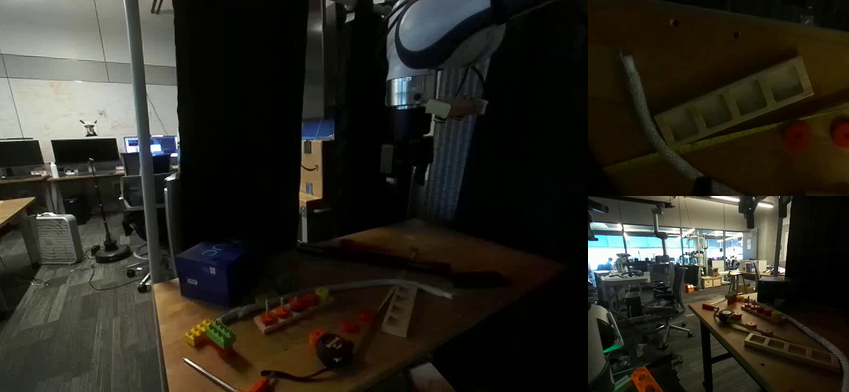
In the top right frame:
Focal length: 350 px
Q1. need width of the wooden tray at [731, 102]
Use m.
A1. about 0.055 m

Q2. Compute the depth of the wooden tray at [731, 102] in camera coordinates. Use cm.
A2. about 46.5 cm

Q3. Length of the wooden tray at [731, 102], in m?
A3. about 0.212 m

